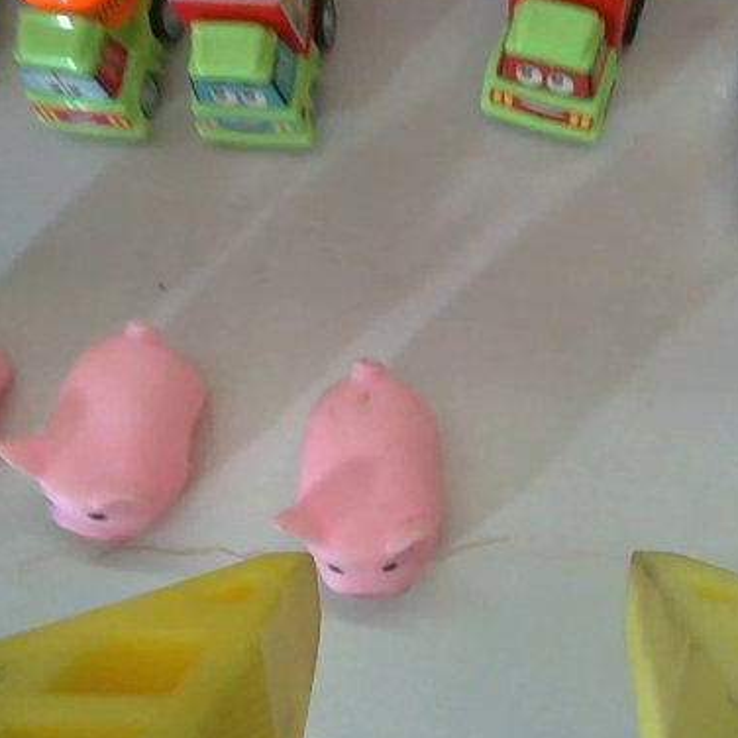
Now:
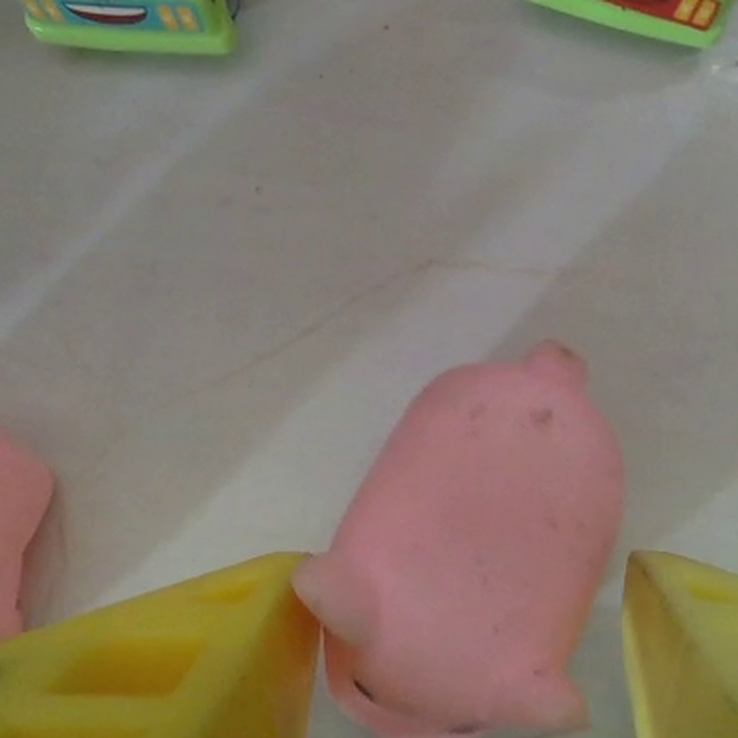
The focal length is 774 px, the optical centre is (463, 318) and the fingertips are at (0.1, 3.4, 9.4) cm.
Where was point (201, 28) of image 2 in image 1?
[295, 132]
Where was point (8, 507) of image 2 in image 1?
[188, 398]
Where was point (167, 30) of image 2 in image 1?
[277, 133]
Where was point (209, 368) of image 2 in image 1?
[295, 327]
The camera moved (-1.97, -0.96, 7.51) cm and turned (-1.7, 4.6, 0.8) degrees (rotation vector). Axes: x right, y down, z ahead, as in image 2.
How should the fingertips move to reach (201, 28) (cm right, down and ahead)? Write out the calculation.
Match in image 1: (295, 132)
Lens distortion: small
Corrected for the turn = (295, 132) rotated by (1.7, -4.6, -0.8) degrees = (224, 106)
Shift in y = 106 − 28 = 78 px
Pixels from centre = 106 − 318 = -212 px
Depth = (focal length × move down − pixels from centre × move ahead) ÷ shift = (774 × (-0.96) − (-212) × 7.51) ÷ 78 = (-743.04 − (-1592.12)) ÷ 78 = 849.08 ÷ 78 = 10.9 cm
Right of the camera = (x − centre x) × depth ÷ focal length = (201 − 463) × 10.9 ÷ 774 = -3.7 cm
Down from the camera = (y − centre y) × depth ÷ focal length = (28 − 318) × 10.9 ÷ 774 = -4.1 cm
Offset = (right, down, depth) − fingertips = (-3.7, -4.1, 10.9) − (0.1, 3.4, 9.4) = (-3.8, -7.5, 1.5) cm
If I closed now, would that point be between the fingertips? no
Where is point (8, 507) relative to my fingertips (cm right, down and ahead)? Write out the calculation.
Match in image 1: (188, 398)
Lens distortion: small
Corrected for the turn = (188, 398) rotated by (1.7, -4.6, -0.8) degrees = (118, 381)
Shift in y = 381 − 507 = -126 px
Pixels from centre = 381 − 318 = 63 px
Depth = (focal length × move down − pixels from centre × move ahead) ÷ shift = (774 × (-0.96) − 63 × 7.51) ÷ (-126) = (-743.04 − 473.13) ÷ (-126) = -1216.17 ÷ (-126) = 9.7 cm
Right of the camera = (x − centre x) × depth ÷ focal length = (8 − 463) × 9.7 ÷ 774 = -5.7 cm
Down from the camera = (y − centre y) × depth ÷ focal length = (507 − 318) × 9.7 ÷ 774 = 2.4 cm
Offset = (right, down, depth) − fingertips = (-5.7, 2.4, 9.7) − (0.1, 3.4, 9.4) = (-5.8, -1.0, 0.3) cm
If I closed now, would that point be between the fingertips? no
